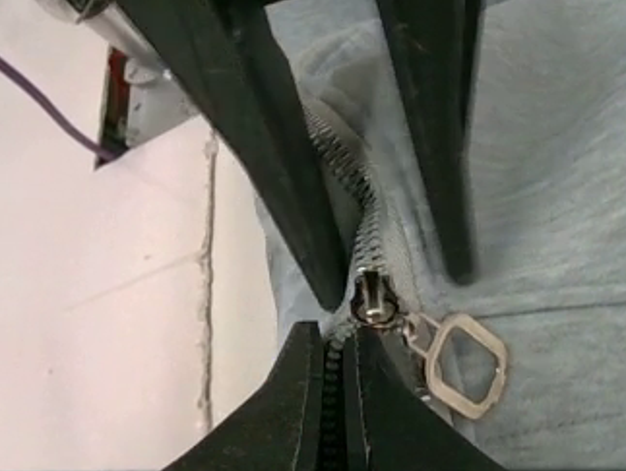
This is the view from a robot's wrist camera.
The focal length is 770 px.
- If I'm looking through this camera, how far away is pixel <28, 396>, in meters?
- I'd estimate 0.579 meters.
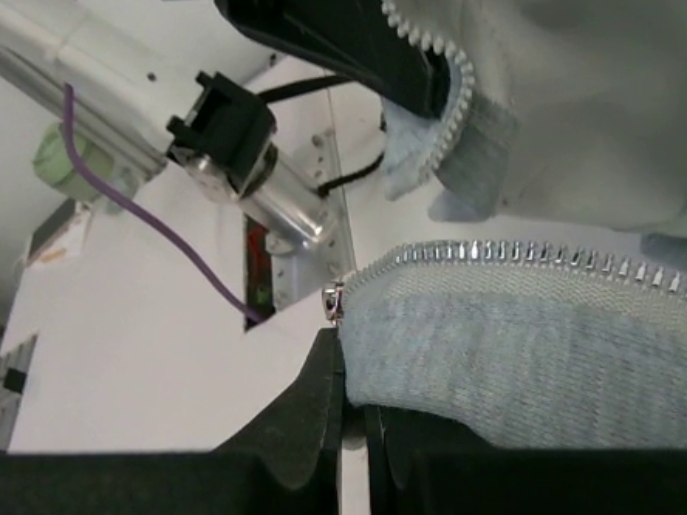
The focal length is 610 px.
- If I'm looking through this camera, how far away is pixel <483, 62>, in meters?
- I'd estimate 0.129 meters.
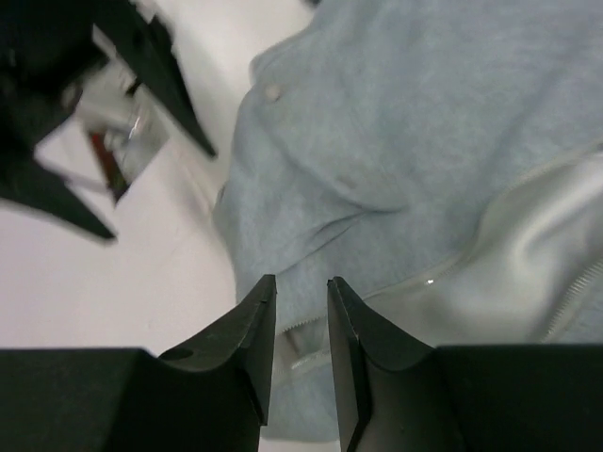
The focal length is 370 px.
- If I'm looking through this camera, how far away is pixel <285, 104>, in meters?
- I'd estimate 0.316 meters.
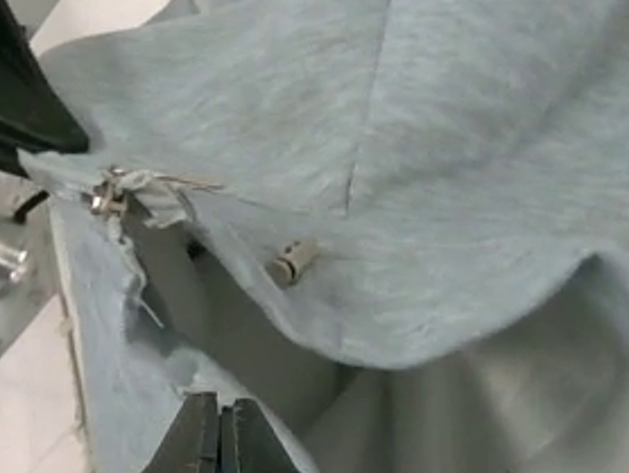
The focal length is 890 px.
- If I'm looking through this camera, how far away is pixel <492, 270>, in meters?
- I'd estimate 0.309 meters.
